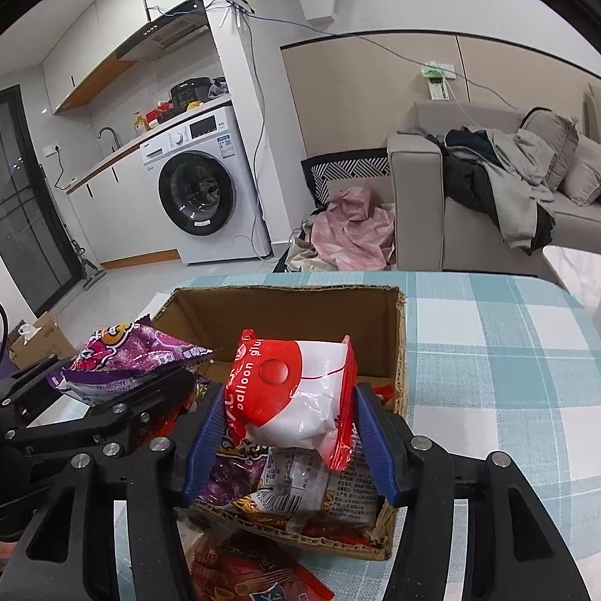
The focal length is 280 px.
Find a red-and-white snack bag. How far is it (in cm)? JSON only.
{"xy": [289, 391], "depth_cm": 10.6}
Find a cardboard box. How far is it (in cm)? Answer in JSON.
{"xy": [209, 318], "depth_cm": 25.5}
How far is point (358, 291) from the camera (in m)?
0.187
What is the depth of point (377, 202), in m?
1.671
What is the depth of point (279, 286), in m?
0.209
